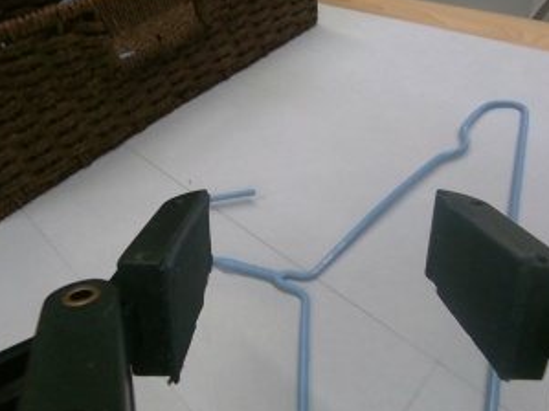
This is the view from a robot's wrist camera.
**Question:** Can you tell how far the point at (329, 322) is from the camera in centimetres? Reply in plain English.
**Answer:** Close to 20.6 centimetres.

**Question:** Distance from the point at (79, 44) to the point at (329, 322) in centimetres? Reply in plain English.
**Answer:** Approximately 24.8 centimetres.

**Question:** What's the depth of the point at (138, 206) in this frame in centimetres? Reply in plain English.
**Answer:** 28.6 centimetres or so.

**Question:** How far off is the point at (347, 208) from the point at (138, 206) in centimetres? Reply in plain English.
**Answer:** Around 14.7 centimetres.

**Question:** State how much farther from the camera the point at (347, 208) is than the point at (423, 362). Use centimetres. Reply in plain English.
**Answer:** 7.0 centimetres farther.

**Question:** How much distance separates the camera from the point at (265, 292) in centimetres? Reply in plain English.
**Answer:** About 22.4 centimetres from the camera.

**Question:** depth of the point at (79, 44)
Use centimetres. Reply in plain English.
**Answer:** About 27.7 centimetres.

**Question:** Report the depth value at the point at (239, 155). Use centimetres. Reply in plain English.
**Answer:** Approximately 30.7 centimetres.

